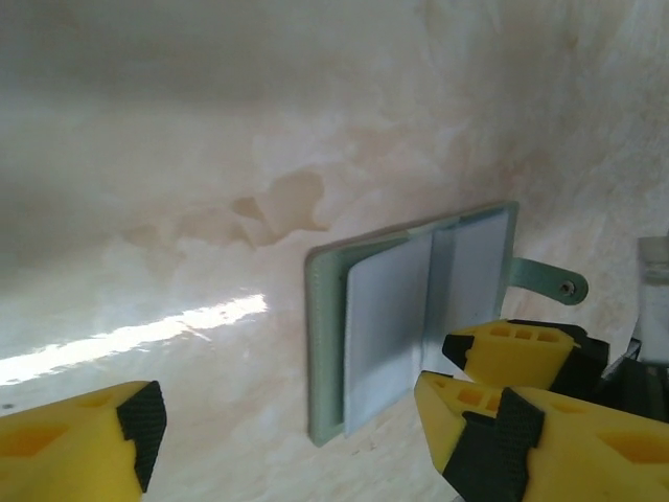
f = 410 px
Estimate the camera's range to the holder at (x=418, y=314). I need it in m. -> 0.221 m.
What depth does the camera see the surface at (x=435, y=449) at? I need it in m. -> 0.179 m.
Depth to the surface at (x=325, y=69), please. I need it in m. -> 0.150 m.
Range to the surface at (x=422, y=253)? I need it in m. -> 0.208 m.
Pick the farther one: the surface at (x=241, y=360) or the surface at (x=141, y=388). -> The surface at (x=241, y=360).
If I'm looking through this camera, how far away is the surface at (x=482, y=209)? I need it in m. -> 0.238 m.
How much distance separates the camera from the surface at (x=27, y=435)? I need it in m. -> 0.071 m.
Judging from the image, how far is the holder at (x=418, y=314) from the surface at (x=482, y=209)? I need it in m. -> 0.073 m.
